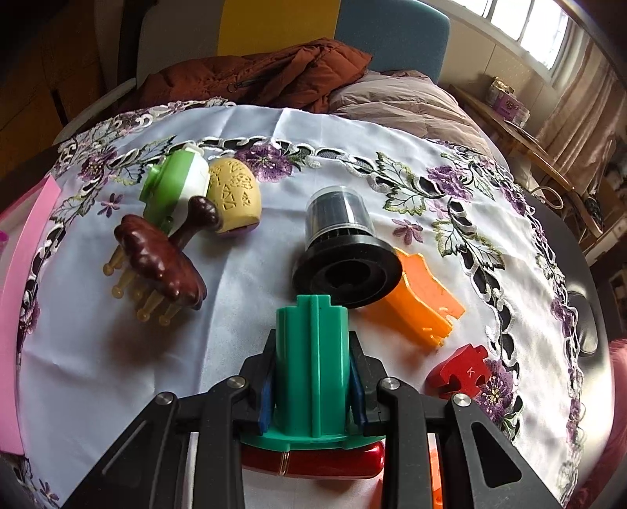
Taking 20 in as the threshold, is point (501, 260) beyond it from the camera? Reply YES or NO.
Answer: NO
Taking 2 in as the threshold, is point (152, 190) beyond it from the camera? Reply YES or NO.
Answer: YES
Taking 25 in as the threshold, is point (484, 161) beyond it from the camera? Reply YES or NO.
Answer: NO
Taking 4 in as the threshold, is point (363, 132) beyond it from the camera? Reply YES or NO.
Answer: YES
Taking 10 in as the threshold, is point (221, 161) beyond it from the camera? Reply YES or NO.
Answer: NO
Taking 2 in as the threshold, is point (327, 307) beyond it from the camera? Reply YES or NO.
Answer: YES
